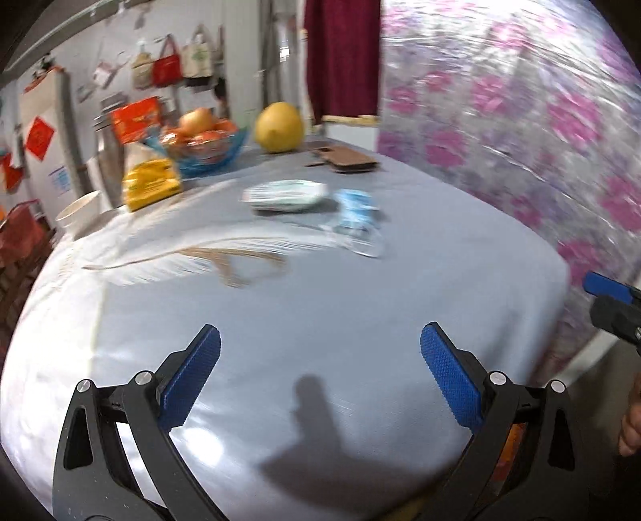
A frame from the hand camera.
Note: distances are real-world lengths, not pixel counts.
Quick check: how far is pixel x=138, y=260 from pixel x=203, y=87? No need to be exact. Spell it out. Two thousand three hundred twenty-four millimetres.
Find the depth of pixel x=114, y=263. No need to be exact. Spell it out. Two hundred forty-two millimetres.
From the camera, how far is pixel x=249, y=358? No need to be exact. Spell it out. One hundred fifty-six millimetres.
